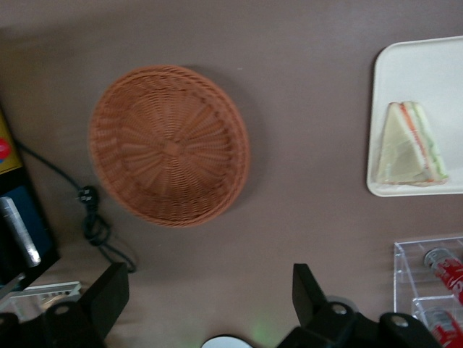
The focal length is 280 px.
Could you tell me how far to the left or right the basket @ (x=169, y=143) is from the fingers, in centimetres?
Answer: 10.6 cm to the left, roughly.
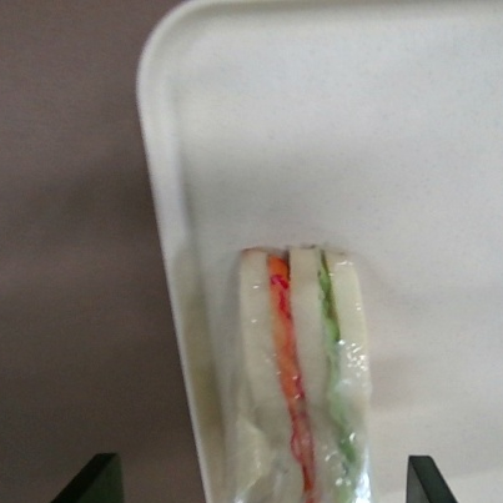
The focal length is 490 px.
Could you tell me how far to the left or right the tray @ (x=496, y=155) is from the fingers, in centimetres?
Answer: 8.9 cm to the right, roughly.
